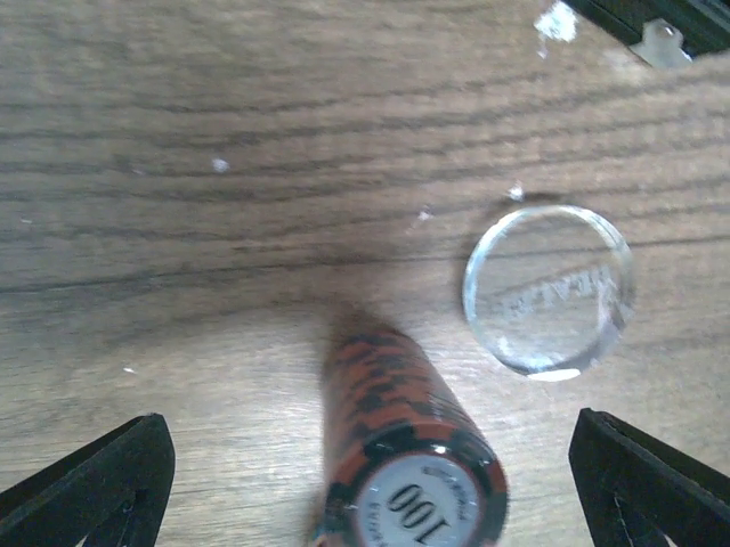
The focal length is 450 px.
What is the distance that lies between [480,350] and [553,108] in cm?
8.9

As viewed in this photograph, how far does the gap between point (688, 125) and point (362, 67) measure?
122 mm

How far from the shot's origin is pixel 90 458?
2.80 inches

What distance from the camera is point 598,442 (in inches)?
3.31

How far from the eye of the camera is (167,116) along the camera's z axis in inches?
5.38

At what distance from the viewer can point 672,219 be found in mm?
167

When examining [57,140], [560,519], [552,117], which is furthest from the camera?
[560,519]

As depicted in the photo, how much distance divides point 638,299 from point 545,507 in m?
0.090

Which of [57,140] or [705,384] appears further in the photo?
[705,384]

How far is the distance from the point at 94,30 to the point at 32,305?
0.086m

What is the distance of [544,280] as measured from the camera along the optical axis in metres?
0.160

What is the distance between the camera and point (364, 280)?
0.153 meters

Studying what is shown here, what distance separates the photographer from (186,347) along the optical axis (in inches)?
5.82

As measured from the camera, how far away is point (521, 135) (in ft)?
0.504

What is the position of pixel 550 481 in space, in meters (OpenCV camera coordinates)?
(0.072, 0.081, 0.176)

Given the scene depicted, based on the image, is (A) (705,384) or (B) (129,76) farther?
(A) (705,384)

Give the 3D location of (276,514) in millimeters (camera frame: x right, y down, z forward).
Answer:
(-34, 86, 161)

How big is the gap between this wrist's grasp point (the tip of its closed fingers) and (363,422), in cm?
0.4

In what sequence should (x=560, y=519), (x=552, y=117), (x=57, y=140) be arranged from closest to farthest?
1. (x=57, y=140)
2. (x=552, y=117)
3. (x=560, y=519)

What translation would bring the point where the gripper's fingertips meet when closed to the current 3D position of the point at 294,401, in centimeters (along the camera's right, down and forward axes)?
(-2.7, 0.9, 6.1)

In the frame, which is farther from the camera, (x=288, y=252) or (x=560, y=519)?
(x=560, y=519)

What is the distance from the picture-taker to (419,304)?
0.157m

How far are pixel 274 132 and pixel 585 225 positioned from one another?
113 millimetres

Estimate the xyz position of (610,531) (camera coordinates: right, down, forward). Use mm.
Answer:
(44, 46, 81)

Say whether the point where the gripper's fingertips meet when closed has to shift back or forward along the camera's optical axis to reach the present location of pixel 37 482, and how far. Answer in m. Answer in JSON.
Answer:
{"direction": "back", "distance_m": 0.031}

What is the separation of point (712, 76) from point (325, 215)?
149 millimetres

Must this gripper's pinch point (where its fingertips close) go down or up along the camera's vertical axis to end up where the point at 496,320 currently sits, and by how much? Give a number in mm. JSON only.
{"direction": "up", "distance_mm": 19}
